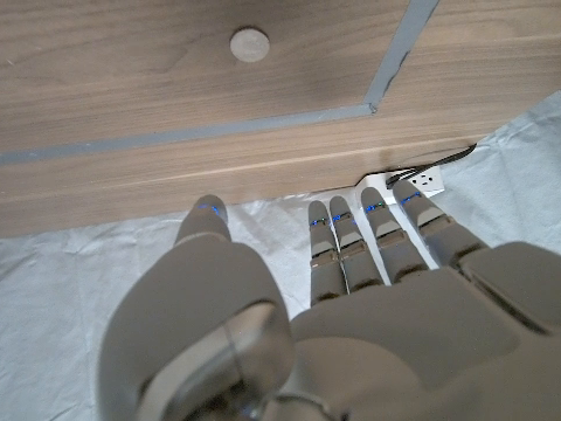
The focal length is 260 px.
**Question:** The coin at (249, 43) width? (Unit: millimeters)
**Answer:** Measured across, the coin at (249, 43) comes to 23 millimeters.

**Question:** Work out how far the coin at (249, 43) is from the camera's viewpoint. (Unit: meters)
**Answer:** From the lens, the coin at (249, 43) is about 0.158 meters away.

